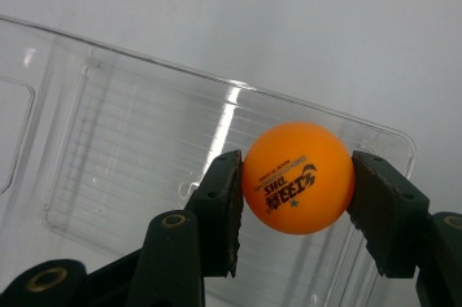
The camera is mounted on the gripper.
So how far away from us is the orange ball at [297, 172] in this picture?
78 millimeters
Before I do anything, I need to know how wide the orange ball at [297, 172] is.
34 millimeters
